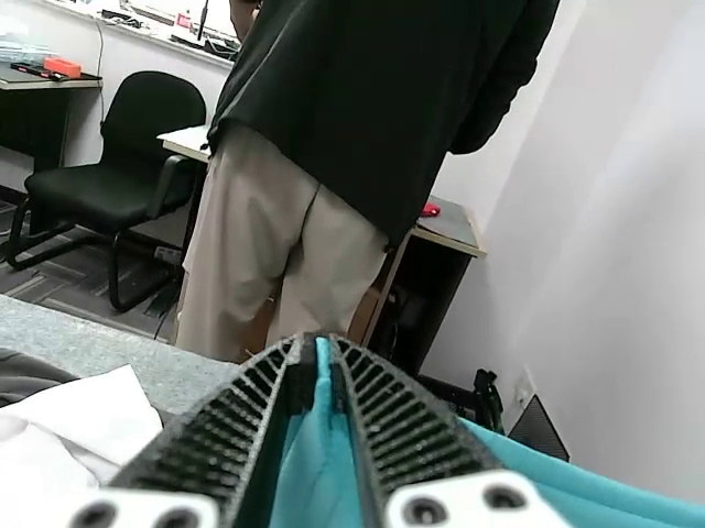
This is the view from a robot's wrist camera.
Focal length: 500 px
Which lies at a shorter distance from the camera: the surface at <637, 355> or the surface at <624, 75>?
surface at <637, 355>
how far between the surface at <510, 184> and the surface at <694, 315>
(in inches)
30.5
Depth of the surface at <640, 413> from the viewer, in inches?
41.6
